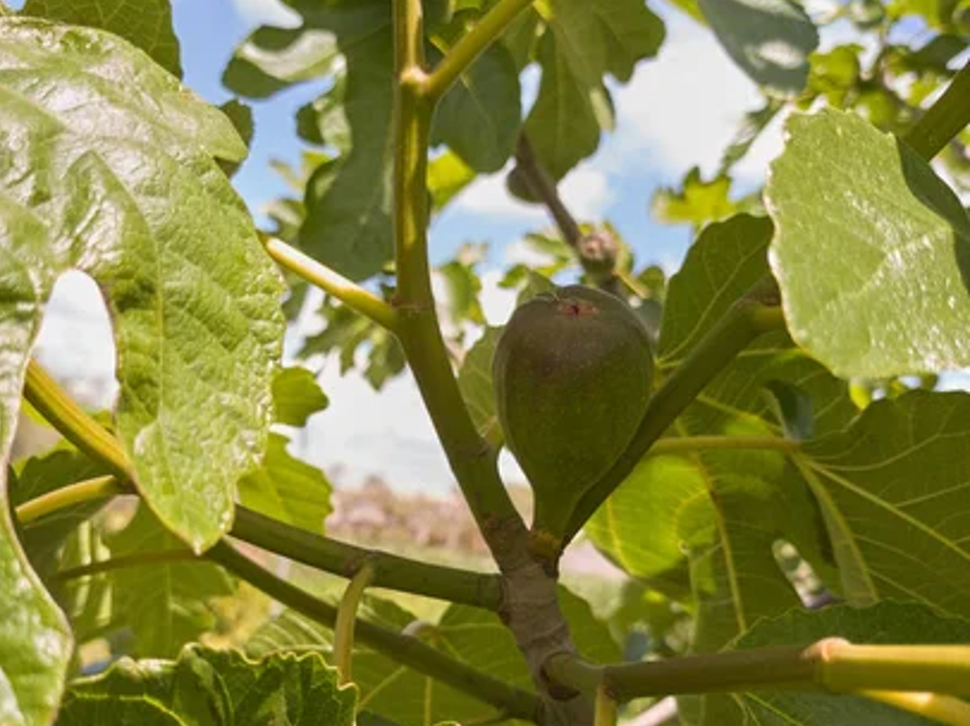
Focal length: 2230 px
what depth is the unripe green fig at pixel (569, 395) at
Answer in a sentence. Its depth is about 48.9 centimetres.
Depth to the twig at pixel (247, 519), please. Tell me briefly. Close to 49.3 centimetres.
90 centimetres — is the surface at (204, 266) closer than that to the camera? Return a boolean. True
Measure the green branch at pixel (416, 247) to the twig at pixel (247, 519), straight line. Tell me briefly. Estimated: 7.1 centimetres.
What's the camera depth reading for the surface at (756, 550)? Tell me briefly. Roughly 64.4 centimetres from the viewpoint.
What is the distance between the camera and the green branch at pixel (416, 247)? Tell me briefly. Somewhere near 49.7 centimetres.
